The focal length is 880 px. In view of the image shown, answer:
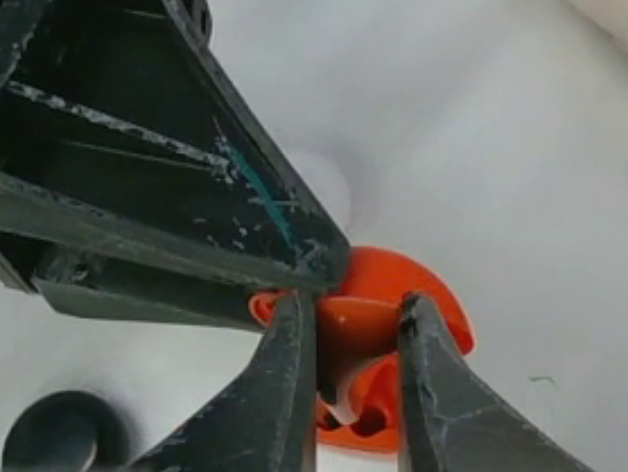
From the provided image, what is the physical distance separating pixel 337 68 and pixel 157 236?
245 millimetres

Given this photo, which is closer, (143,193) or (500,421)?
(500,421)

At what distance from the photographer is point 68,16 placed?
196mm

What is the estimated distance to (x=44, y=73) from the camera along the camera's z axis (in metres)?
0.189

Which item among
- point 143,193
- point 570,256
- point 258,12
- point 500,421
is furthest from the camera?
point 258,12

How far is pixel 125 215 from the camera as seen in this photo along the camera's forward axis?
0.581 feet

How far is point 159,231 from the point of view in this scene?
6.94 inches

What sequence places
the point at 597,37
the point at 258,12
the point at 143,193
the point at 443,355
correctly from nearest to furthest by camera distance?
1. the point at 443,355
2. the point at 143,193
3. the point at 597,37
4. the point at 258,12

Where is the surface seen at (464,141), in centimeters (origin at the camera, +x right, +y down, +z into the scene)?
(6.5, -4.1, 37.7)

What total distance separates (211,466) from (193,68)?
0.429 feet

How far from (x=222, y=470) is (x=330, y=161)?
311 millimetres

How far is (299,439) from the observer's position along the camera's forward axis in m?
0.089

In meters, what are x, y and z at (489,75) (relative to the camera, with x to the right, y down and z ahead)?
(0.078, -0.072, 0.387)

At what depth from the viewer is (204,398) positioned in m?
0.355

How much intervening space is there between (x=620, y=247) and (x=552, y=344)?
0.049 m

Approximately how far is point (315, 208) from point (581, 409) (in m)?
0.188

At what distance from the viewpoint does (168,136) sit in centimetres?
19.0

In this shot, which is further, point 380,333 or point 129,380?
point 129,380

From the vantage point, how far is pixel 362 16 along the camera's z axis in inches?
16.29

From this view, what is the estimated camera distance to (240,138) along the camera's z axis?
18.7 cm

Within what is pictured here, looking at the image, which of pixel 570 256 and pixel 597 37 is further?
pixel 597 37

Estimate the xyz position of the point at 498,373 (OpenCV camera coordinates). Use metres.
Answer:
(0.071, 0.053, 0.335)

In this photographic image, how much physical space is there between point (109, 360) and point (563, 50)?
237 millimetres
